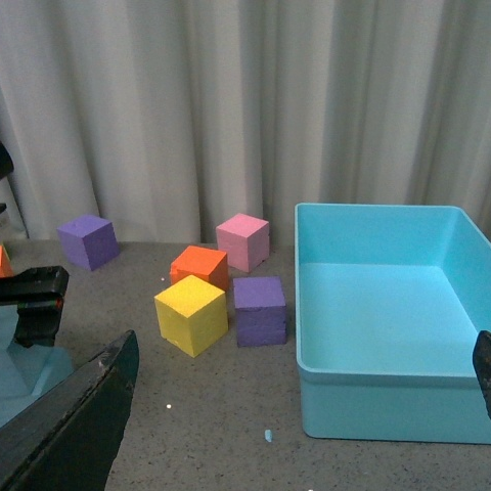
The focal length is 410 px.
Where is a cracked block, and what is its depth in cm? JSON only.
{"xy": [192, 307], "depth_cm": 45.2}
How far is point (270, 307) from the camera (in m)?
0.460
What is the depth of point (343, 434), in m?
0.370
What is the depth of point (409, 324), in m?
0.519
